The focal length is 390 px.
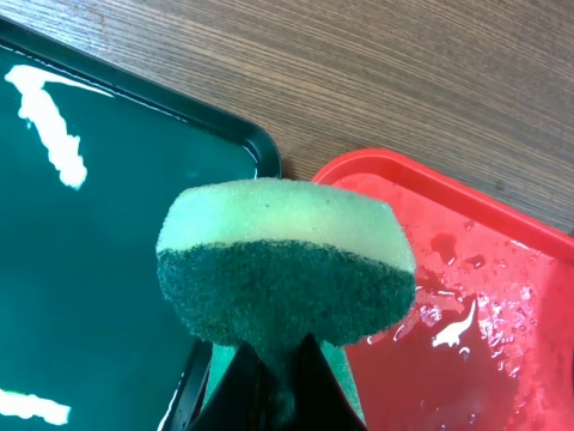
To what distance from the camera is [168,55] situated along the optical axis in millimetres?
226

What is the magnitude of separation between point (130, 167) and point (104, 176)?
0.051 ft

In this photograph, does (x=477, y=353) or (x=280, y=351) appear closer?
(x=280, y=351)

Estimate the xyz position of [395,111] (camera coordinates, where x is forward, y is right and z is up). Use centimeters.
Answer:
(25.6, 7.1, 6.8)

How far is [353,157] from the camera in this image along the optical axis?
232 millimetres

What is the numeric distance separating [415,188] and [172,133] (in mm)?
156

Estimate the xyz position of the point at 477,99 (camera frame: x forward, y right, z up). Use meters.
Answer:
(0.267, 0.131, 0.079)

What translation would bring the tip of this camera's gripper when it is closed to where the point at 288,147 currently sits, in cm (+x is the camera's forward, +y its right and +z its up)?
(14.8, 0.3, 7.6)

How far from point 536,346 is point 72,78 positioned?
0.356 metres

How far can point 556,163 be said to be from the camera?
0.929 ft

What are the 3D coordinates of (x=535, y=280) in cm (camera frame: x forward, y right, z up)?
(28.2, 18.0, -4.7)

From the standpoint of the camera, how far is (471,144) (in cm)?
26.8

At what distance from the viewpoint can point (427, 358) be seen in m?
0.268

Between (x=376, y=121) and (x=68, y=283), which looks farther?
(x=376, y=121)

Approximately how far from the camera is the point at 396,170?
24.4cm

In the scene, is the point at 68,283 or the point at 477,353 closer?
the point at 68,283

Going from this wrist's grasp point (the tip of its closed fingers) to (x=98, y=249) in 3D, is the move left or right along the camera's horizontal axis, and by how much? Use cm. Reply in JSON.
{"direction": "left", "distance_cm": 10.6}

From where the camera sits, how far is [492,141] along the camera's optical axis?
0.271 meters

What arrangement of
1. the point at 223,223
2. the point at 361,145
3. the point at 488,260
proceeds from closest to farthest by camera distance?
1. the point at 223,223
2. the point at 361,145
3. the point at 488,260

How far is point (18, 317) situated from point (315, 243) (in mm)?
213

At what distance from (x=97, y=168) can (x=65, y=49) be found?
63mm

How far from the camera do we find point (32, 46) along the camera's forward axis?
7.86 inches

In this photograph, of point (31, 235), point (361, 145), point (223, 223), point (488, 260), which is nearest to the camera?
point (223, 223)

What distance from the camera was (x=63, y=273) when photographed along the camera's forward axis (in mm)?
218

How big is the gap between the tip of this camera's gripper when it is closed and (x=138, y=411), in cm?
18.2

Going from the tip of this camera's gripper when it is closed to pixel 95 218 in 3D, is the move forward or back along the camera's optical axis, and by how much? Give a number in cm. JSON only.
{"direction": "forward", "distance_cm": 12.4}

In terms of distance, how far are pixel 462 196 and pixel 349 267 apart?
7.86 inches
